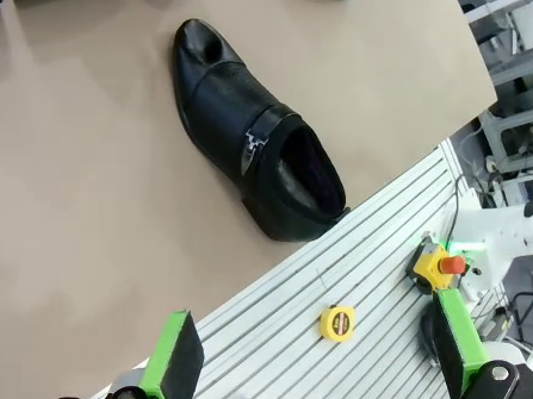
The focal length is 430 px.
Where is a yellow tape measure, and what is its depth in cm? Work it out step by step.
Position in the image: (339, 320)
Edge pixels: (336, 306), (336, 342)
Size in the image = 342 - 306 = 36 px
Real size ~ 6.0 cm
Distance = focal length * real size / size in the image = 430 * 6.0 / 36 = 71.7 cm
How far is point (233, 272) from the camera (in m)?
0.460
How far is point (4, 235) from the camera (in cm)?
31.5
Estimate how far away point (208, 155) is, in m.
0.458
